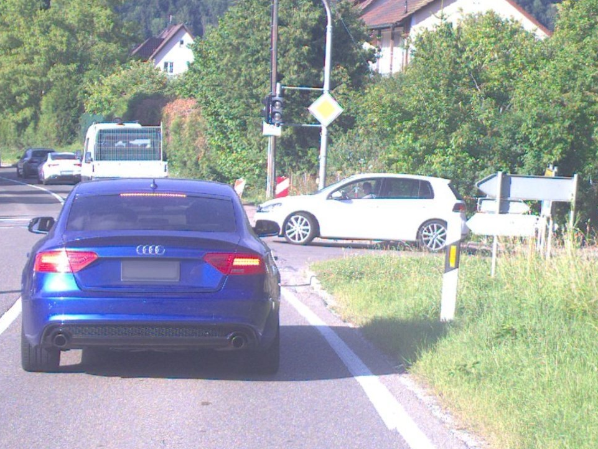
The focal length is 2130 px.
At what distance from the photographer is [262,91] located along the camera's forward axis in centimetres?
7136

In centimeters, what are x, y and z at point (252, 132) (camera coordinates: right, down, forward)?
(-166, -323, 7536)

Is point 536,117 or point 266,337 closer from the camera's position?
point 266,337

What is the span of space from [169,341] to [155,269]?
511mm

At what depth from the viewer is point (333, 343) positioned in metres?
17.8

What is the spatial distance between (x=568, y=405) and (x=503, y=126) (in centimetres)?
3534

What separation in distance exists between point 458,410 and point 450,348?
2.75 m

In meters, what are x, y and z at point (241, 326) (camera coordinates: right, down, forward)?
(-0.38, 0.66, 14.07)

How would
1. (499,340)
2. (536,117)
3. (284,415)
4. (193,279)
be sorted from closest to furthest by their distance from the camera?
(284,415), (193,279), (499,340), (536,117)

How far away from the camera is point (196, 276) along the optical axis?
14.2 metres

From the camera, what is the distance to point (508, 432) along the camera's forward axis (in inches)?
460

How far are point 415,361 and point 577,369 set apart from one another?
311 cm

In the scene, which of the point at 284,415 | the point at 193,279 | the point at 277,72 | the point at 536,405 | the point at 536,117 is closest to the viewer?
the point at 536,405

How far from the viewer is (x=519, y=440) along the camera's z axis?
11186 millimetres

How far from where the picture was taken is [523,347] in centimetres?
1496

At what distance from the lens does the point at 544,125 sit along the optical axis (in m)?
45.0

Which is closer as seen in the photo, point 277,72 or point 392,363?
point 392,363

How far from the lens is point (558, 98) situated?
45331mm

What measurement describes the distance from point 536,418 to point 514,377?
200 cm

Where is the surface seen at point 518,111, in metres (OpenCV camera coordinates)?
(4.81, -2.45, 46.77)

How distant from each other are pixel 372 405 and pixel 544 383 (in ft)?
3.67

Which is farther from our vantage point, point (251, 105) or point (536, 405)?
point (251, 105)

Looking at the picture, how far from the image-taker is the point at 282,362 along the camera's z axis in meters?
14.7
